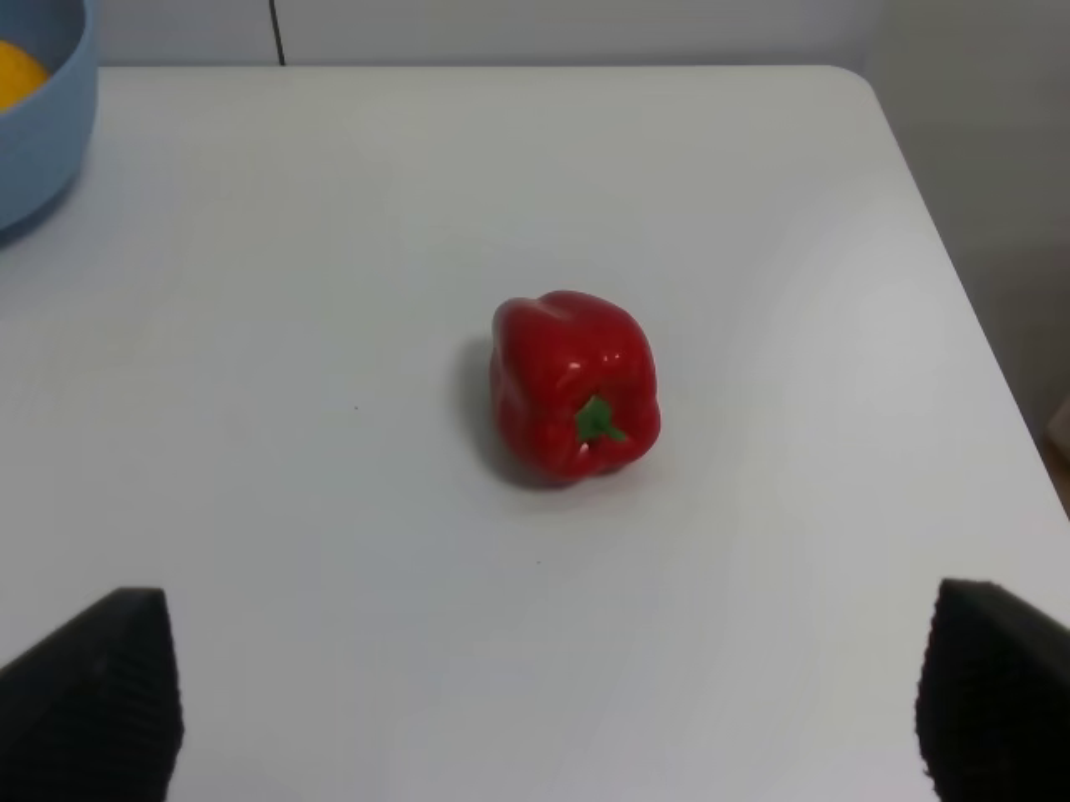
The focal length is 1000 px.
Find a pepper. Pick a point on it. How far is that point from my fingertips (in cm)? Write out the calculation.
Where the fingertips would meet: pixel (570, 665), depth ≈ 12.0 cm
Pepper: pixel (574, 385), depth ≈ 42.4 cm
Ahead = object depth - fingertip depth = 42.4 - 12.0 = 30.4 cm
Right of the fingertips ≈ 1.4 cm
Down from the fingertips ≈ -4.0 cm
Total distance = √(ahead² + right² + down²) = √(30.4² + 1.4² + (-4.0)²) = 30.7 cm
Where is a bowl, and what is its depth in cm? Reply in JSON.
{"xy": [45, 129], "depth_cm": 48.0}
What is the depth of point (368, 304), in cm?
51.9
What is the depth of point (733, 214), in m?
0.579
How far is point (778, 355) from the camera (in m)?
0.510
